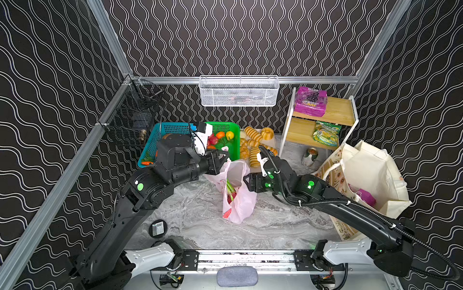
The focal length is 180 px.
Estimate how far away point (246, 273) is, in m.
0.709
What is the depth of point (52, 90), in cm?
53.9
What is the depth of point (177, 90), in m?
1.029
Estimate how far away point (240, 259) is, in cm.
77.0
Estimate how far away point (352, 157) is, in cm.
80.9
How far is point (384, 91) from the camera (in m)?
0.796
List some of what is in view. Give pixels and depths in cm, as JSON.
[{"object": "yellow lemon", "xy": [229, 135], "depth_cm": 115.9}, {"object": "metal base rail", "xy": [300, 261], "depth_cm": 75.2}, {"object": "braided pale bread", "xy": [244, 143], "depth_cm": 113.1}, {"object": "grey padded cushion", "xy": [226, 275], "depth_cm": 70.3}, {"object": "yellow pumpkin shaped bread", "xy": [267, 133], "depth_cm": 118.1}, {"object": "green apple tea snack bag", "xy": [327, 133], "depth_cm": 97.4}]
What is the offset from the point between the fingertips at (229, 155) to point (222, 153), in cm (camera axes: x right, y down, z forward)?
-2.1, -0.5, -3.2
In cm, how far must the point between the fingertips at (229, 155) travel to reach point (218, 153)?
9.3
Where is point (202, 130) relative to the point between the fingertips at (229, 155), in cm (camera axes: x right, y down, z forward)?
-7.2, -6.8, -7.2
